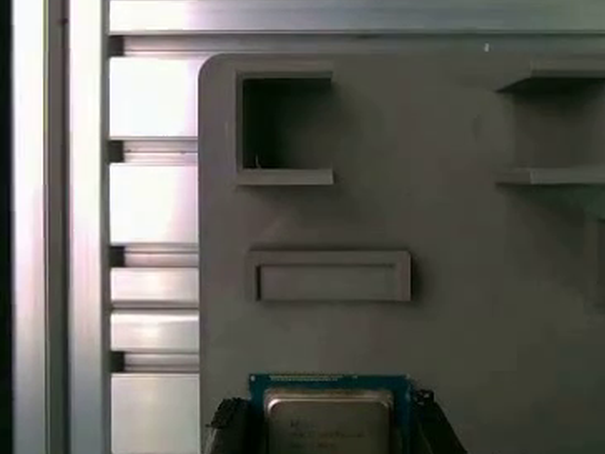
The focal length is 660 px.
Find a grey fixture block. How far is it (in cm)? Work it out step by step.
Location: (281, 275)
Endpoints: (248, 276), (409, 276)
Size in the image = 409 − 248 = 161 px
Actual size ≈ 5.6 cm
Depth = focal length × actual size ÷ size in the image = 660 × 5.6 ÷ 161 = 23.0 cm
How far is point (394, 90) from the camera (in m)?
0.240
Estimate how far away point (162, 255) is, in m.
0.250
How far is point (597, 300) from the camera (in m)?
0.237
